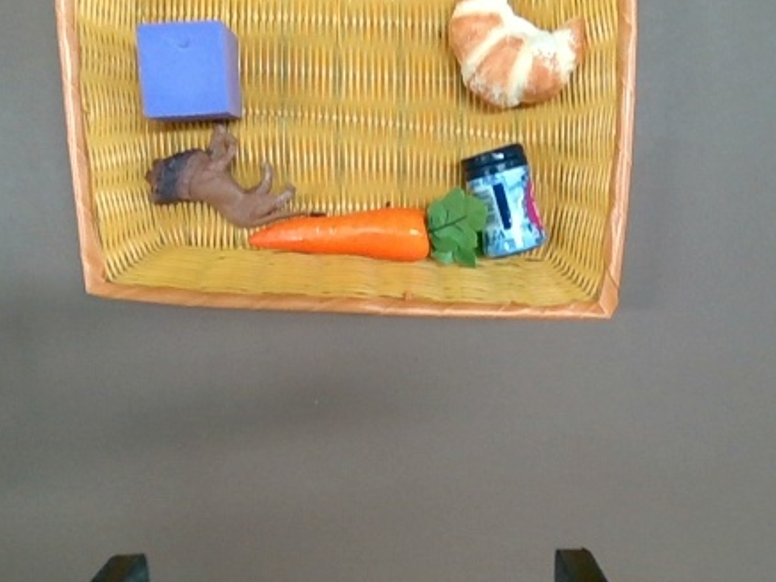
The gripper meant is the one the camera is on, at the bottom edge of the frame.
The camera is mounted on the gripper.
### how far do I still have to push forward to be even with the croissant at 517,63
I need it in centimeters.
About 34.4 cm, forward only.

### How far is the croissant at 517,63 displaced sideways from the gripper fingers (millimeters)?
Should be 96 mm to the right.

